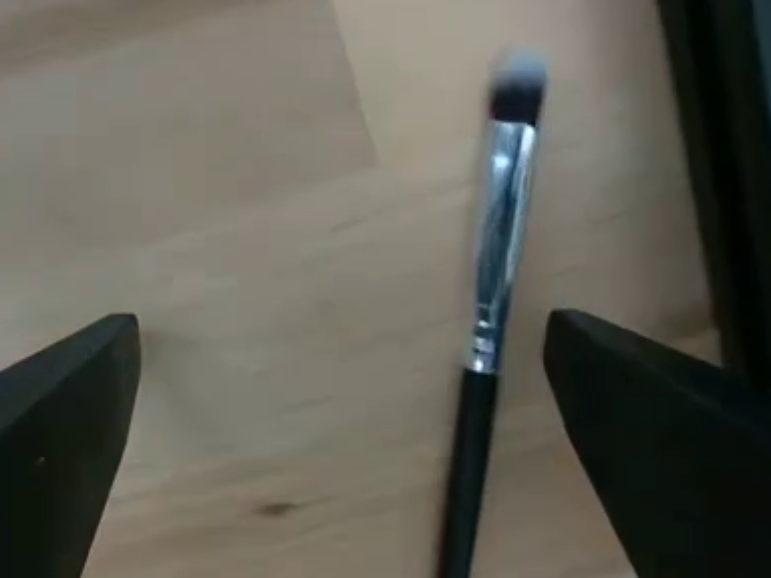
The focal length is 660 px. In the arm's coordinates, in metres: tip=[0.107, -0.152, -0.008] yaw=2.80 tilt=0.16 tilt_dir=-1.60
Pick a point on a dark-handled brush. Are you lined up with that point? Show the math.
Dark-handled brush: pixel (484, 351)
Where the gripper would land: (359, 332)
Offset right in the picture ≈ 0.023 m
Offset up in the picture ≈ -0.004 m
Picture right, in the arm's axes = (cos(yaw), sin(yaw)) = (cos(2.80), sin(2.80)) = (-0.942, 0.335)
Picture up, in the arm's axes = (-sin(yaw), cos(yaw)) = (-0.335, -0.942)
Move = offset right · picture right + offset up · picture up = 0.023 · (-0.942, 0.335) + (-0.004) · (-0.335, -0.942) = (-0.020, 0.011) m
New position = tip + move = (0.107, -0.152) + (-0.020, 0.011) = (0.087, -0.141) m
Distance to move = √((-0.020)² + 0.011²) = 0.023 m
Lined up (within 0.02 m)? 0.023 ≥ 0.02, so no
